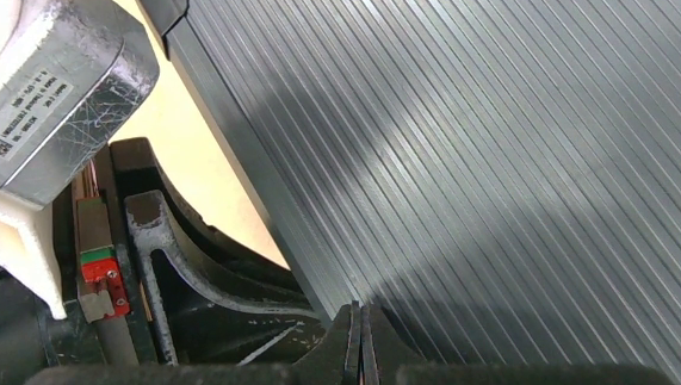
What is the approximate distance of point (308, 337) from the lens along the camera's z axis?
184mm

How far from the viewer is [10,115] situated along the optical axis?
10.4 centimetres

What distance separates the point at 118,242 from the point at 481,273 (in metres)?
0.096

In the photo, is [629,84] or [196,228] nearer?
[629,84]

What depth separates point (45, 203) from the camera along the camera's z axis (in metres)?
0.119

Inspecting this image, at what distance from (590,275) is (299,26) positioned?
4.29 inches

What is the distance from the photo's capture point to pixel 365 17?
0.149 m

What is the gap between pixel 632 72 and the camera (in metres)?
0.115

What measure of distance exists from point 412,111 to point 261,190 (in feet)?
0.189

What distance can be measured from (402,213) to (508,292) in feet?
0.118

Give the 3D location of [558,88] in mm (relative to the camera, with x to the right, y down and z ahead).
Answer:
(54, -25, 123)

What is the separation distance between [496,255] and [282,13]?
0.323ft

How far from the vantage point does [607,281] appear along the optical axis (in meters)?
0.121

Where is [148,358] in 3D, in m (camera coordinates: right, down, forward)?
(-0.056, 0.049, 0.155)

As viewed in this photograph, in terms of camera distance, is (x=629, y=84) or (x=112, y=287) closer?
(x=629, y=84)

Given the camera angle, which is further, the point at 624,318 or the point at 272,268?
the point at 272,268

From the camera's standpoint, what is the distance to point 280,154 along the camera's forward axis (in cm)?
16.8

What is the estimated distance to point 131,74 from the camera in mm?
112

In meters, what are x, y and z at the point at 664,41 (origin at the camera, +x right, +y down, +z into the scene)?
(0.073, -0.034, 0.111)

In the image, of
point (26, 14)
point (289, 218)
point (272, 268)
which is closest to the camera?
point (26, 14)

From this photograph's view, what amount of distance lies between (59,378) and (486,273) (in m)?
0.117

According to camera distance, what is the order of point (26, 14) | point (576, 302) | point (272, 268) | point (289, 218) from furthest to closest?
point (272, 268), point (289, 218), point (576, 302), point (26, 14)

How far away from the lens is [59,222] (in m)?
0.140
